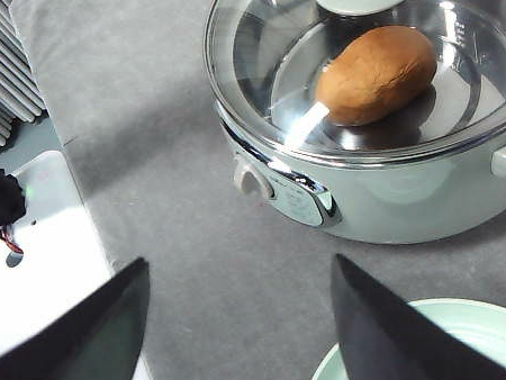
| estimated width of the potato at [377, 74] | 6.1 centimeters |
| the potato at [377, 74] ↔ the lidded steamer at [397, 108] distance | 4.2 centimeters |
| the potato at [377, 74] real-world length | 8.7 centimeters |
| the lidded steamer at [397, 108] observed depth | 38.2 centimeters |
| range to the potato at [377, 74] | 35.4 centimeters |
